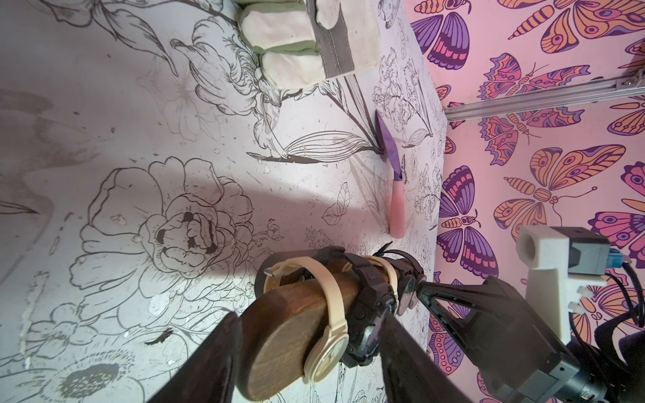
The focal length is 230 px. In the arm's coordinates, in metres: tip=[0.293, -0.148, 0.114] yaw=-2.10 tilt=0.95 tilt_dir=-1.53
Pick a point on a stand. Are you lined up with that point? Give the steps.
Stand: at (289, 331)
Spot straight below the gripper: (276, 307)
Gap right in the image ≈ 0.005 m
Gap up in the image ≈ -0.012 m
Image right, in the arm's axes = (cos(yaw), sin(yaw)) = (cos(-2.10), sin(-2.10)) = (-0.505, -0.863)
Image up, in the arm's axes = (-sin(yaw), cos(yaw)) = (0.863, -0.505)
Move = gap right × image right + gap up × image up = 0.005 × (-0.505, -0.863) + (-0.012) × (0.863, -0.505) = (-0.013, 0.002) m
Goal = tip + move = (0.293, -0.148) + (-0.013, 0.002) = (0.280, -0.146) m
Distance to move = √((-0.013)² + 0.002²) = 0.013 m
Lined up (within 0.02 m)? 0.013 < 0.02, so yes
